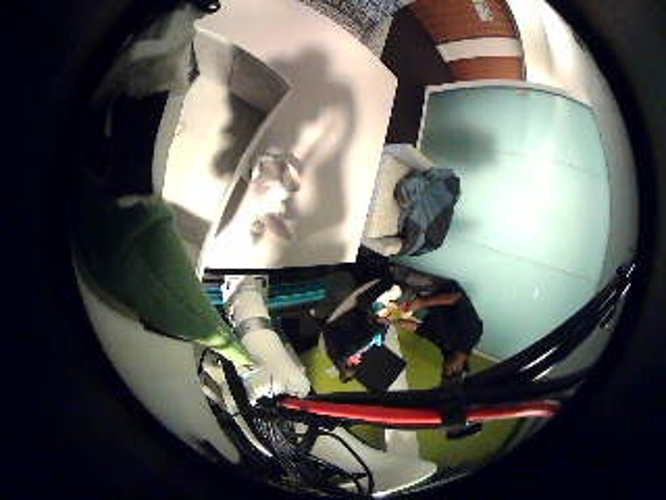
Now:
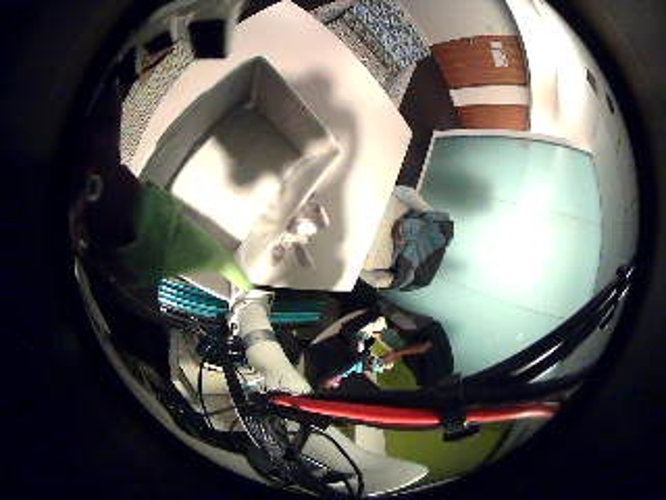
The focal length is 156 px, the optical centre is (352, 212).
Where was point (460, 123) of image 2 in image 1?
[453, 77]
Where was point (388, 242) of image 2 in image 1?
[391, 206]
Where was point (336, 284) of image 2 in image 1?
[336, 257]
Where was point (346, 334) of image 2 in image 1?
[362, 307]
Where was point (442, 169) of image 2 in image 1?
[441, 124]
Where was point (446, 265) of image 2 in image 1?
[457, 223]
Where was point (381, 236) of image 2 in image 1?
[384, 201]
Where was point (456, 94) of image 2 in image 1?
[443, 49]
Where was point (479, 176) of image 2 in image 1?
[480, 128]
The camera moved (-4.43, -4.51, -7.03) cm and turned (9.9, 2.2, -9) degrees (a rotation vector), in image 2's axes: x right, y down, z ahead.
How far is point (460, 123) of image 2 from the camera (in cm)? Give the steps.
In image 1: (453, 77)
Lens distortion: too large to triangulate
Estimated depth: about 379.5 cm
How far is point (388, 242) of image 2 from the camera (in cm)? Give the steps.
In image 1: (391, 206)
Lens distortion: small
With the camera's turn undone = (391, 206) rotated by (-9.9, -2.2, 9) degrees = (383, 239)
Disparity in x = 383 - 388 = -5 px, too small to triangulate
Estimated depth: about 131.4 cm
